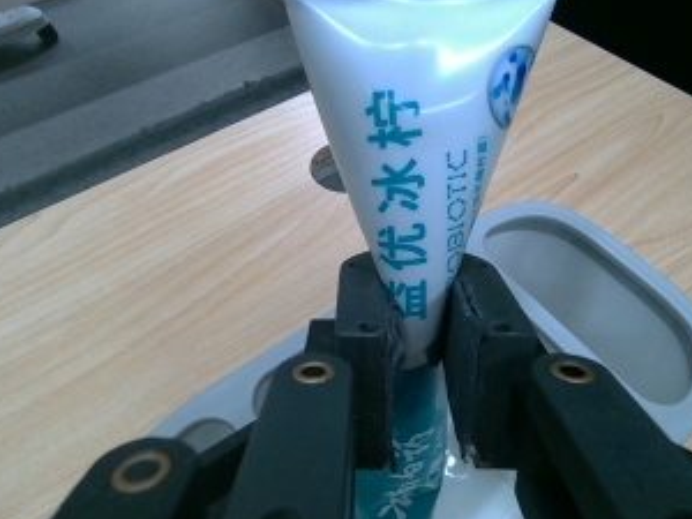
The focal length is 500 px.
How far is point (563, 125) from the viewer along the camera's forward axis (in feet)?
1.141

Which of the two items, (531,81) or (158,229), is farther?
(531,81)

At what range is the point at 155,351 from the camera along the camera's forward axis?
0.837 feet

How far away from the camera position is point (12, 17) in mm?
1382

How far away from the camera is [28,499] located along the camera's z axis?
0.216 meters

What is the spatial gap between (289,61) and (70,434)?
1.360 m

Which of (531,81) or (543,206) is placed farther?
(531,81)

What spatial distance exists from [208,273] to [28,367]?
0.098 meters

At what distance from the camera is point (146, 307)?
0.271 meters

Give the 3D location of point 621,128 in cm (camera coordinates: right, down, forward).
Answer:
(19.3, -9.2, 34.4)

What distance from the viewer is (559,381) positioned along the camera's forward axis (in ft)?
0.225

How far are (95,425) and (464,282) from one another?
0.693ft

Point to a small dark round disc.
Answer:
[328,164]

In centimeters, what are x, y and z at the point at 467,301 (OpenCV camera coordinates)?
(2.1, 0.7, 8.7)

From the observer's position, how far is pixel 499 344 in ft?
0.251

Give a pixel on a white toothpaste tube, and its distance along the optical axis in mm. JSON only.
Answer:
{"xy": [427, 139], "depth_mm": 72}

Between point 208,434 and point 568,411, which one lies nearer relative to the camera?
point 568,411

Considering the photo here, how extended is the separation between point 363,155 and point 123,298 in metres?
0.238

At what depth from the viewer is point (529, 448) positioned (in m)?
0.074
